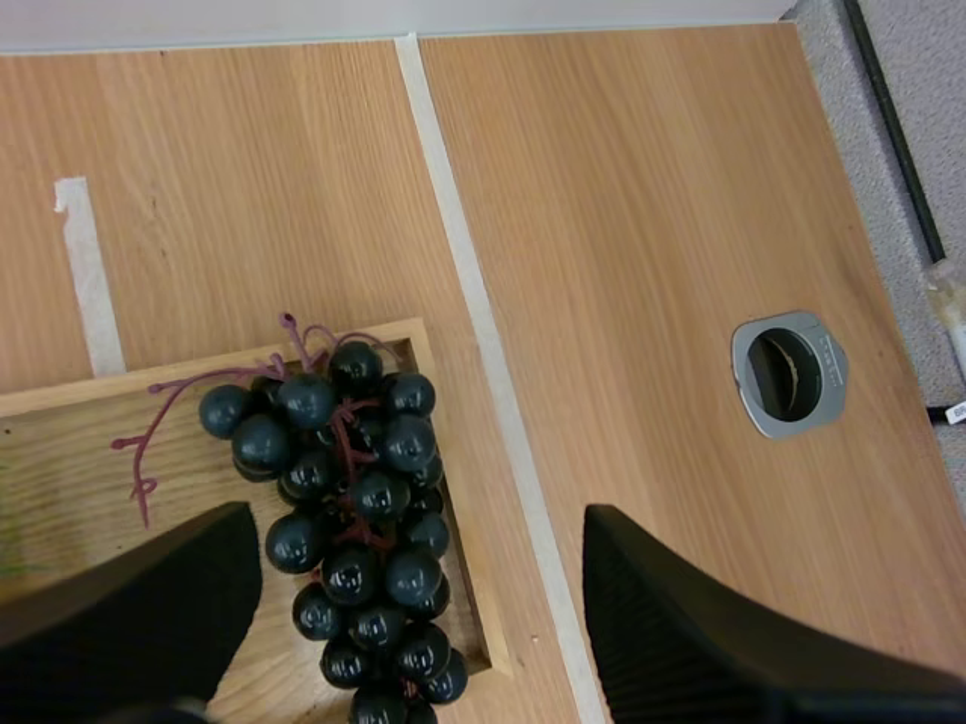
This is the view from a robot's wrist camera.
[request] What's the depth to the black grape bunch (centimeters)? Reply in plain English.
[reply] The black grape bunch sits 22.9 centimeters from the camera.
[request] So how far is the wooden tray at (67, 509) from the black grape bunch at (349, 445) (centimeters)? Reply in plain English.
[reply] The distance from the wooden tray at (67, 509) to the black grape bunch at (349, 445) is 11.1 centimeters.
